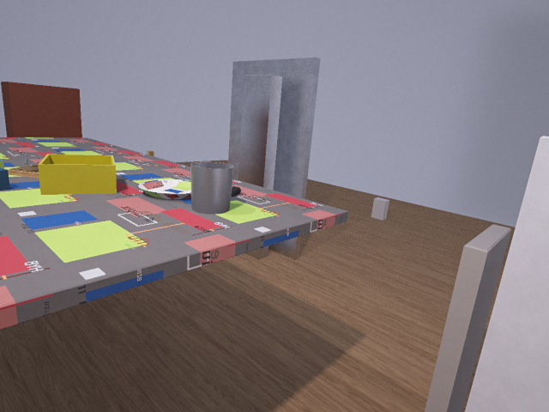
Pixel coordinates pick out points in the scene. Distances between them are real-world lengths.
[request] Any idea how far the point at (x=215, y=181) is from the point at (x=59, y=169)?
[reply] ~39cm
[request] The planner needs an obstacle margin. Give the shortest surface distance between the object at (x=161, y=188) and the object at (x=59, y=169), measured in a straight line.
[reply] ~5cm
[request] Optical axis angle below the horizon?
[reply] ~15°
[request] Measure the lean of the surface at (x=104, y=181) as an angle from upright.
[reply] ~0°
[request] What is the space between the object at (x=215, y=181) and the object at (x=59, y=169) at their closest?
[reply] ~22cm
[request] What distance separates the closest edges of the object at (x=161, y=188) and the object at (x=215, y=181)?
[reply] ~4cm
